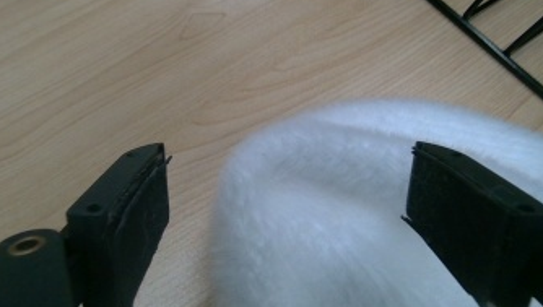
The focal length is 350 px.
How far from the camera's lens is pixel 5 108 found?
17.6 centimetres

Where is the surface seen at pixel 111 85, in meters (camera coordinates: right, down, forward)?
(-0.087, -0.037, 0.185)

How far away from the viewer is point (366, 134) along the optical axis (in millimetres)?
182

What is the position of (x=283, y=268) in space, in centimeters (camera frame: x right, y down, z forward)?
(0.5, 5.0, 15.5)

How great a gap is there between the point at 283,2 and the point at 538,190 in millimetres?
167

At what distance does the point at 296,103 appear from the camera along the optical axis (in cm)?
18.7

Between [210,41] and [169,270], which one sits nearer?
[169,270]

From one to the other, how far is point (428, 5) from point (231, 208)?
6.76 inches

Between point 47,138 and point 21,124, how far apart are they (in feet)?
0.058

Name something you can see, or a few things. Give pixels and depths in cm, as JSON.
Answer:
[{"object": "white crown", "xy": [327, 259], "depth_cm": 15.8}]

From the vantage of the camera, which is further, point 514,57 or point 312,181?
point 514,57

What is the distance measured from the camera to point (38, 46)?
0.631 feet

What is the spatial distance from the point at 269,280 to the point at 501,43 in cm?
18.8

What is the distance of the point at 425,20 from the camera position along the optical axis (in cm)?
21.3

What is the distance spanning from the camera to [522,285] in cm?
7.3

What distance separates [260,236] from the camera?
0.160 m

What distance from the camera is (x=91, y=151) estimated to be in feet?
0.556

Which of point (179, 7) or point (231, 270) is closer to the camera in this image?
point (231, 270)
